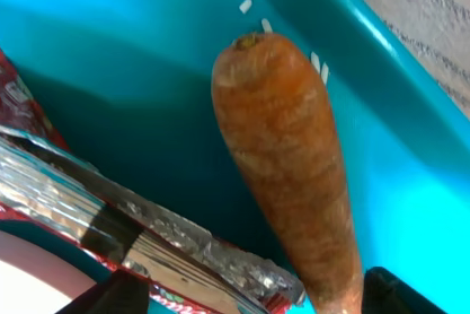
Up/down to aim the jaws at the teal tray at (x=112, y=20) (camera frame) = up
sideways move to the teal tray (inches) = 1.6 to the left
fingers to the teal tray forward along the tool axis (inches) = 1.5
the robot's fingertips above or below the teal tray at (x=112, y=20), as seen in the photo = below
